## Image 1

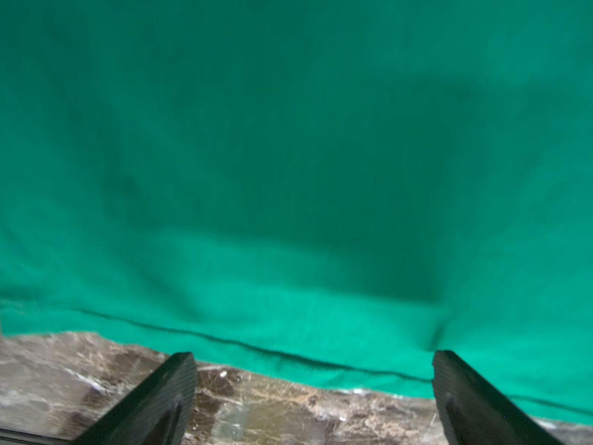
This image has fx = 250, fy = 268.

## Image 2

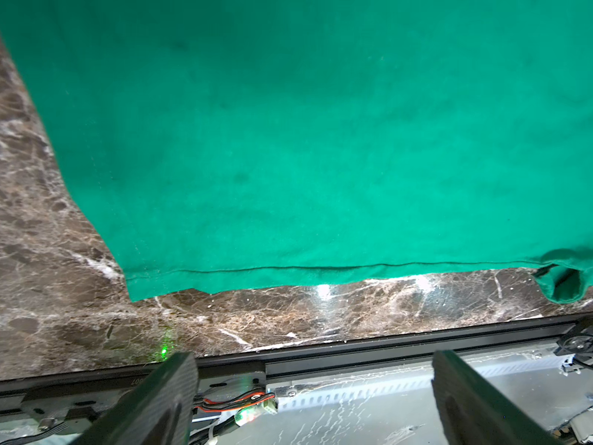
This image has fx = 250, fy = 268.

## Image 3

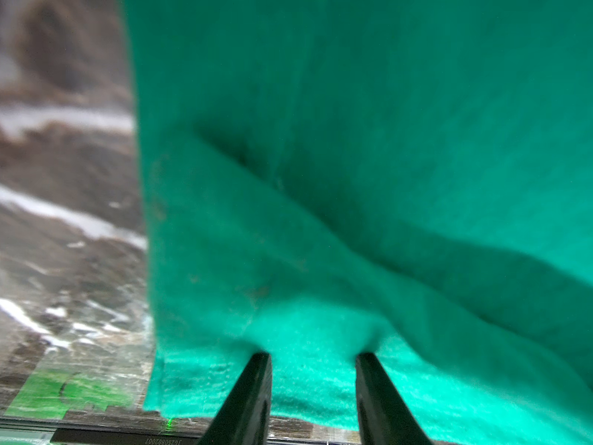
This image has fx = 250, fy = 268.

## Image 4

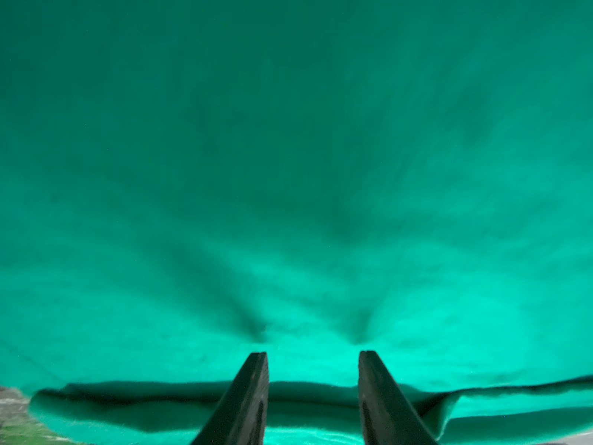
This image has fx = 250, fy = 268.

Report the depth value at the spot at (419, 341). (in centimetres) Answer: 10.6 cm, roughly.
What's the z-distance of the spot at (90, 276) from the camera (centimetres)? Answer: About 7.5 cm.
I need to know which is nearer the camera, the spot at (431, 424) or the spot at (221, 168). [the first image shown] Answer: The spot at (221, 168) is closest.
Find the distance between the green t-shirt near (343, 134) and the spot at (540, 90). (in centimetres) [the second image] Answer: My estimate is 11.4 cm.
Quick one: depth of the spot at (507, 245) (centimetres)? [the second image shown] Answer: 20.3 cm from the camera.
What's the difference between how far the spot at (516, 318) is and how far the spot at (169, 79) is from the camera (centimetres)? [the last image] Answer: Close to 4.9 cm.
